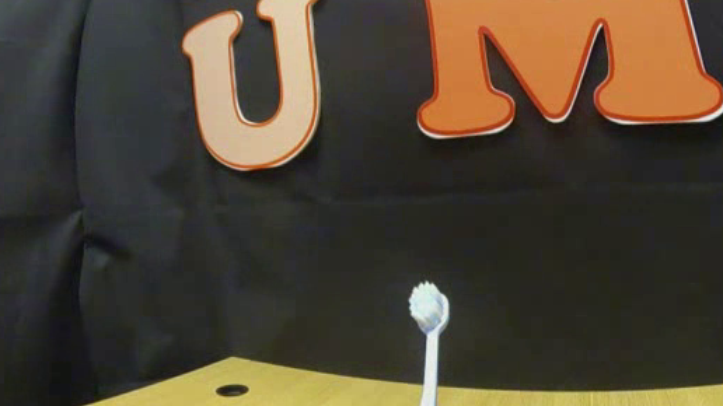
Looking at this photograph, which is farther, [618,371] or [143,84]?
[143,84]

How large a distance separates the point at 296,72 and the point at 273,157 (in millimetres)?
143

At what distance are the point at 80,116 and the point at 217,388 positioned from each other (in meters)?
0.613

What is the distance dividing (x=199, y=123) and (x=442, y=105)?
42.4 centimetres

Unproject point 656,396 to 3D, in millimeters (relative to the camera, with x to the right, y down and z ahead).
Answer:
(353, 266, 412)

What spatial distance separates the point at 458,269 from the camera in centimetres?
54.2

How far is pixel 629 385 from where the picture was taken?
17.64 inches

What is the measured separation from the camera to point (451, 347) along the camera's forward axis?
56.5 centimetres

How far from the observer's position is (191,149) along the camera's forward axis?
2.436 feet

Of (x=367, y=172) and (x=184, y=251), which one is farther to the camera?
(x=184, y=251)

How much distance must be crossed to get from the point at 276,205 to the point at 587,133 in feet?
1.451

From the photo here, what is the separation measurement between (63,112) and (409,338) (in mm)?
770

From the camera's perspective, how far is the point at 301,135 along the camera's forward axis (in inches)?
24.18

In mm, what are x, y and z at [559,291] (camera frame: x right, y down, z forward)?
(231, 117, 483)

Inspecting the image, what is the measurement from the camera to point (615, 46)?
39.6 centimetres

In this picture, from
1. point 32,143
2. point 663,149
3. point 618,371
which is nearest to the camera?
point 663,149

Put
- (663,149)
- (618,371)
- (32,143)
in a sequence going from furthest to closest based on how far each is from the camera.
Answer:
(32,143)
(618,371)
(663,149)

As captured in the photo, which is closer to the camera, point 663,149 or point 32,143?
point 663,149

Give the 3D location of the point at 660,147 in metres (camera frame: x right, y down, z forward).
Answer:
(0.312, -0.073, 0.397)

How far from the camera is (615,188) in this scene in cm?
43.1

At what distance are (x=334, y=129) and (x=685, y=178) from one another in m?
0.436

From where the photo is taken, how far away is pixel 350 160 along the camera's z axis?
0.586 m

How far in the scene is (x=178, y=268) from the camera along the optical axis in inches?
30.55
